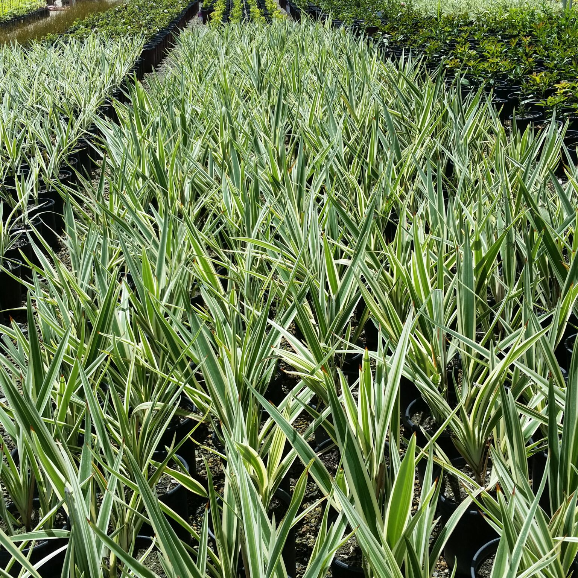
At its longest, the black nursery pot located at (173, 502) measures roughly 0.17 m.
